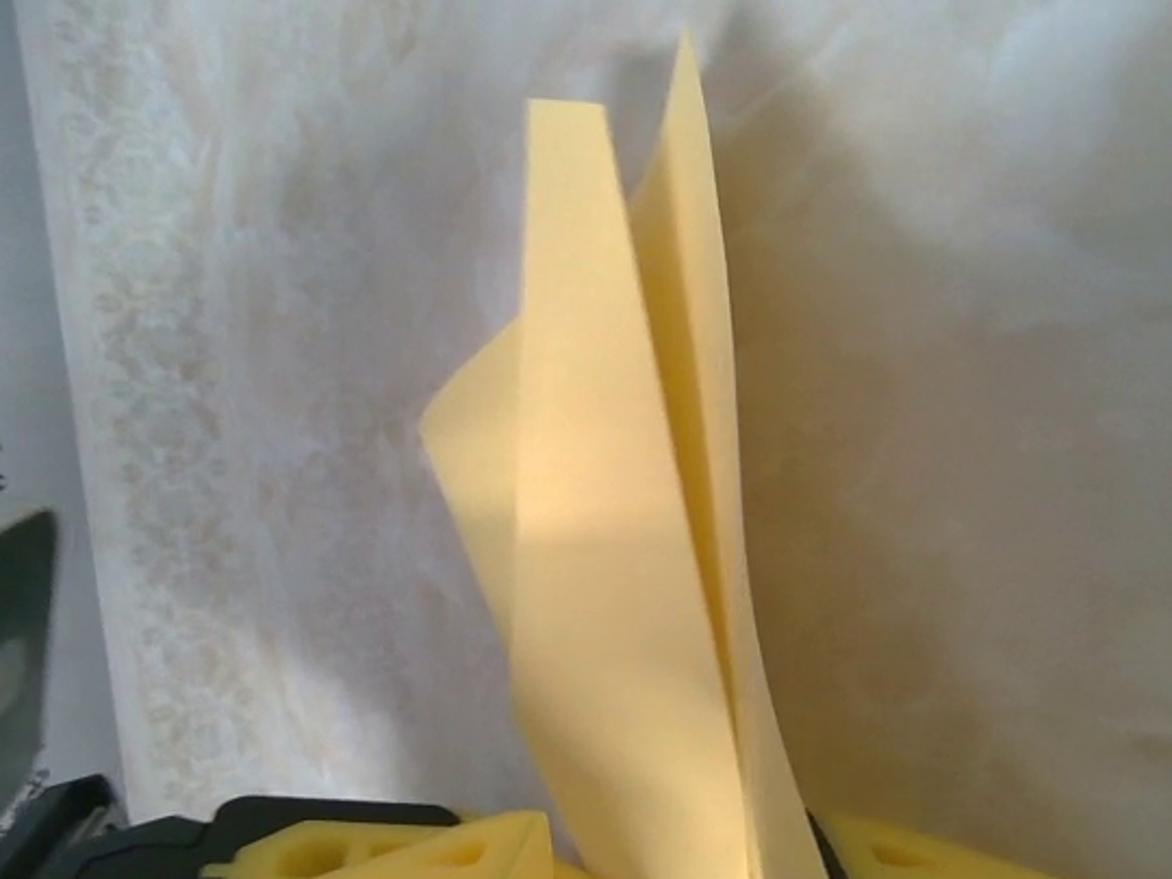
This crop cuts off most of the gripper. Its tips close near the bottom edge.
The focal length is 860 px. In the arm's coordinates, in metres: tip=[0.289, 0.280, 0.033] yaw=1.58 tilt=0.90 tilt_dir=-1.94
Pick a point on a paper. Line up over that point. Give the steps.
Paper: pixel (591, 422)
Where the gripper would land: (815, 790)
Error right in the image ≈ -0.024 m
Error up in the image ≈ 0.046 m
Image right, in the arm's axes = (cos(yaw), sin(yaw)) = (cos(1.58), sin(1.58)) = (-0.009, 1.000)
Image up, in the arm's axes = (-sin(yaw), cos(yaw)) = (-1.000, -0.009)
Move = error right × image right + error up × image up = -0.024 × (-0.009, 1.000) + 0.046 × (-1.000, -0.009) = (-0.046, -0.024) m
New position = tip + move = (0.289, 0.280) + (-0.046, -0.024) = (0.243, 0.256) m
Distance to move = √((-0.046)² + (-0.024)²) = 0.052 m
Lined up to begin with (within 0.02 m)? 0.052 ≥ 0.02, so no
